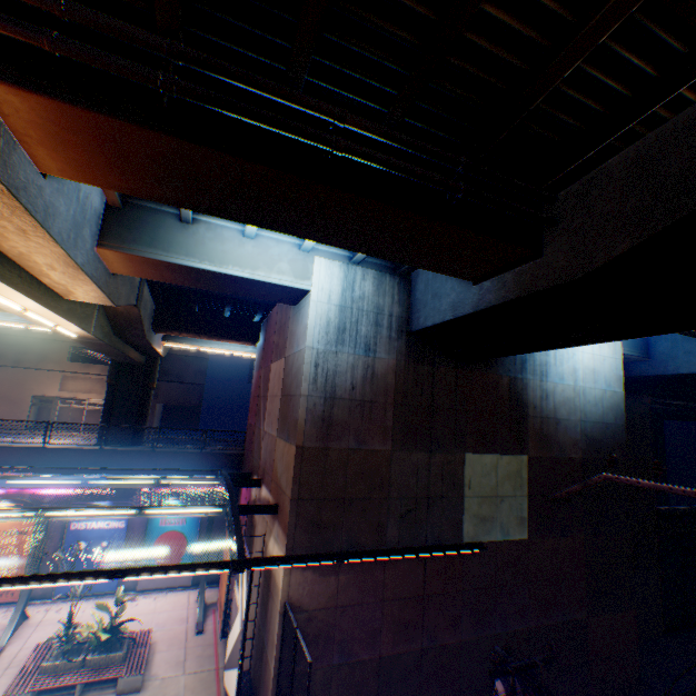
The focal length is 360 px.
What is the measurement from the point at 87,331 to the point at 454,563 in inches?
633

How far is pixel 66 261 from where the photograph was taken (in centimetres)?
815

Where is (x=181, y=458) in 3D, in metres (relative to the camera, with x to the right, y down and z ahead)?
(-9.37, 6.22, 19.93)

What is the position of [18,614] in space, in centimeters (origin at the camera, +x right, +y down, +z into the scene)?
(-1380, 1113, 1474)

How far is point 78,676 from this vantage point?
1197 centimetres

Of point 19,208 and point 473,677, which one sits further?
point 473,677

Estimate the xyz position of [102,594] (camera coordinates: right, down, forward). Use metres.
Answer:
(-12.33, 12.37, 17.75)

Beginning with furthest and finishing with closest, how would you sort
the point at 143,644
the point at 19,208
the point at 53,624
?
the point at 53,624 → the point at 143,644 → the point at 19,208

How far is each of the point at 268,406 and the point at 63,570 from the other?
923cm

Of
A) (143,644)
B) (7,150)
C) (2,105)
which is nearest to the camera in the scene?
(2,105)

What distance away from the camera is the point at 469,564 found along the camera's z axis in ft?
40.3

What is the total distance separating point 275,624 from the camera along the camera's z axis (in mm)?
10016

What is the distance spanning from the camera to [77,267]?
333 inches

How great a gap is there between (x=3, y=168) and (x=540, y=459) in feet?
55.8

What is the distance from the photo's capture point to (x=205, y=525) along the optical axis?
19.9 metres

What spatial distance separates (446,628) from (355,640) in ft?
10.7

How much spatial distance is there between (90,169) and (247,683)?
14943 mm

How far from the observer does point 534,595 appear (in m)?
13.1

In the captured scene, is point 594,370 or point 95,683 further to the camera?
point 594,370

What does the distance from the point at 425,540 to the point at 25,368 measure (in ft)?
134

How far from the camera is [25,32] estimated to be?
4308 mm

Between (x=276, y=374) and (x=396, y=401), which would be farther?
(x=276, y=374)

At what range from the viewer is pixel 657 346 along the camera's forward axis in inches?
685
